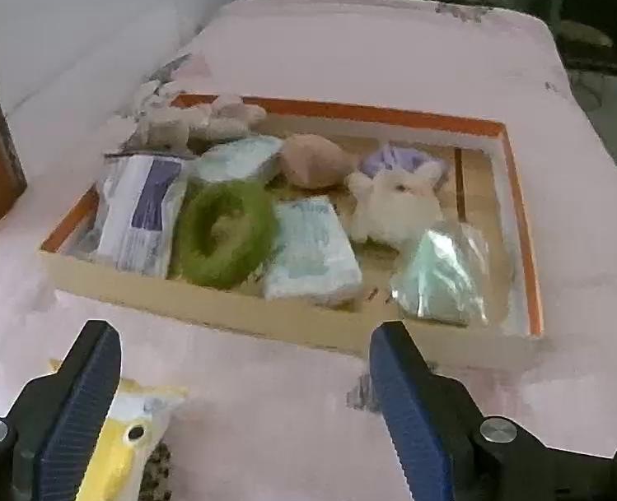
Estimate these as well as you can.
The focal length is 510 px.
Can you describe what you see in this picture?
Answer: I see a shallow box with an orange rim on a pale pink cloth, holding soft toys, a green ring and several packets, with a yellow and white packet in front and my two gripper fingers at the bottom.
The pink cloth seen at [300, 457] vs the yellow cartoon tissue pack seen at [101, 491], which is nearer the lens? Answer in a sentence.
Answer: That would be the yellow cartoon tissue pack.
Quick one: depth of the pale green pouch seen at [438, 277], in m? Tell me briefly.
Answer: Approximately 0.267m.
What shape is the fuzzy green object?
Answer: It is shaped like a ring, with a hole in the middle.
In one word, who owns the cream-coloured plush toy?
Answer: Unknown
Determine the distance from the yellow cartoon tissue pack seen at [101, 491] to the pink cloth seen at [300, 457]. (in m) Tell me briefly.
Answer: roughly 0.093m
